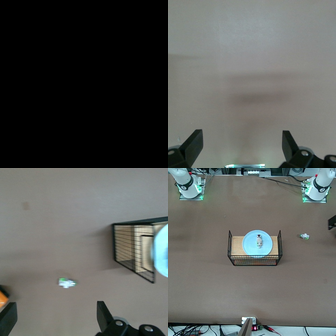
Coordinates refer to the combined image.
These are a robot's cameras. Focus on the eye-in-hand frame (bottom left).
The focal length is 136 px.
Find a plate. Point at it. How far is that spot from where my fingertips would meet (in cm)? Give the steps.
Where the fingertips would meet: pixel (57, 304), depth ≈ 16.4 cm
Plate: pixel (166, 250), depth ≈ 41.1 cm
Ahead = object depth - fingertip depth = 41.1 - 16.4 = 24.7 cm
Right of the fingertips ≈ 31.7 cm
Down from the fingertips ≈ -7.2 cm
Straight-line distance = √(ahead² + right² + down²) = √(24.7² + 31.7² + (-7.2)²) = 40.8 cm
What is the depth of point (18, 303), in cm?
59.1
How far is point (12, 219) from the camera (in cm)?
51.9
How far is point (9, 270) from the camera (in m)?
0.559
